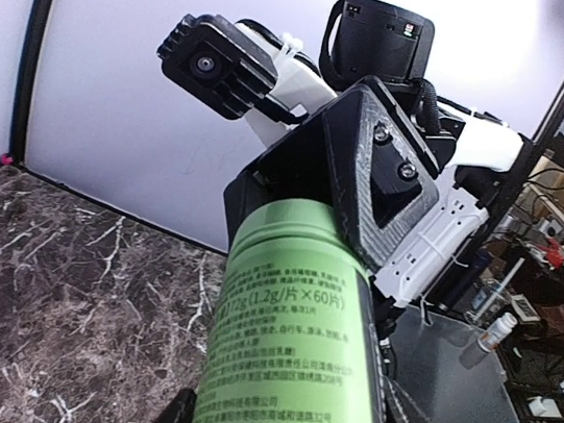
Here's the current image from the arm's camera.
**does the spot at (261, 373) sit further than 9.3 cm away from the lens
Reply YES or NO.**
NO

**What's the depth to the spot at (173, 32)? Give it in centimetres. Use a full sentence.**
The estimated depth of the spot at (173, 32) from the camera is 14.4 cm.

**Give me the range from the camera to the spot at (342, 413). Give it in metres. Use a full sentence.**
In this image, the depth of the spot at (342, 413) is roughly 0.065 m.

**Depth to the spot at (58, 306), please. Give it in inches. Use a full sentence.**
The distance between the lens and the spot at (58, 306) is 16.4 in.

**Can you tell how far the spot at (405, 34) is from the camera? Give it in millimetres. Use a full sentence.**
Seen from the camera, the spot at (405, 34) lies at a depth of 202 mm.

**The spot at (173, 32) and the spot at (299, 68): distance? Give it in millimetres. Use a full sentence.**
Between the spot at (173, 32) and the spot at (299, 68), the distance is 67 mm.

